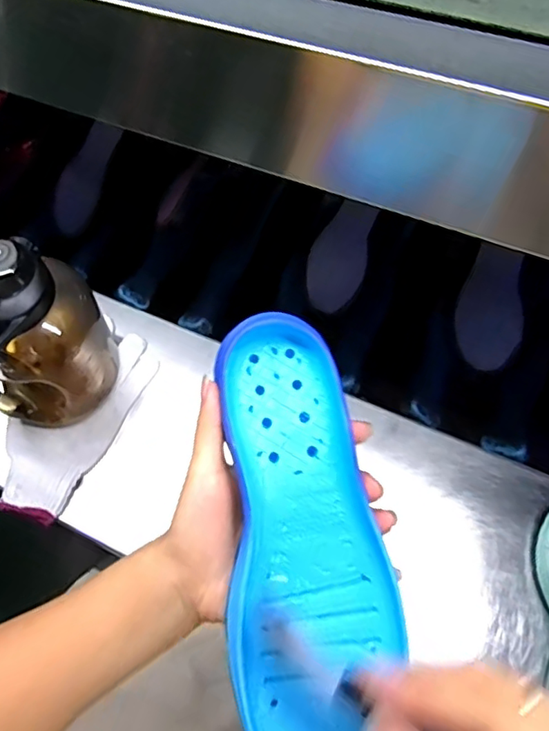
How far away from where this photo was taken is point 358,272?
69.8 cm

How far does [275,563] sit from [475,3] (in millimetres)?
316

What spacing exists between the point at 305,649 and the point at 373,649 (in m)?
0.04

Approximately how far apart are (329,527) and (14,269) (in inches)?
11.83

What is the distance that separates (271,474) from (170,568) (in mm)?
75

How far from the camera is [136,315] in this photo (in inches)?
25.46

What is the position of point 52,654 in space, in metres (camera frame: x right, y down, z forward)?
(-0.124, 0.154, 0.323)

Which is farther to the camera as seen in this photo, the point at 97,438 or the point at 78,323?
the point at 97,438

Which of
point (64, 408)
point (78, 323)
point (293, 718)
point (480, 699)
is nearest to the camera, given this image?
point (480, 699)

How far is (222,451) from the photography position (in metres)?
0.33

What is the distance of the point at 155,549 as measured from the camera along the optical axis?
12.90 inches

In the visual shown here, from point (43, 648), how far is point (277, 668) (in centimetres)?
12.9

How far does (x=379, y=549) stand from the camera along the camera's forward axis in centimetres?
33.0

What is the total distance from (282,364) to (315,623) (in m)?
0.14

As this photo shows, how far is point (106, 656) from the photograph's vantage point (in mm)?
328

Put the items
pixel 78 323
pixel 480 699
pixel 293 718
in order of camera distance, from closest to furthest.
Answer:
pixel 480 699 → pixel 293 718 → pixel 78 323

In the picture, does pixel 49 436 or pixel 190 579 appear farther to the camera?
pixel 49 436

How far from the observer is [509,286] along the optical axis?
2.245 feet

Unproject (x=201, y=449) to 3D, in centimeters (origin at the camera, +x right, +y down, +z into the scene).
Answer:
(-4.3, 4.5, 32.2)

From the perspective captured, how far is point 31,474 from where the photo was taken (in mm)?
554

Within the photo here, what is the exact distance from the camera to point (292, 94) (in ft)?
1.94

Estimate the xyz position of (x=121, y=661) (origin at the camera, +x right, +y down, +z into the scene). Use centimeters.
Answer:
(-8.8, 15.9, 33.1)
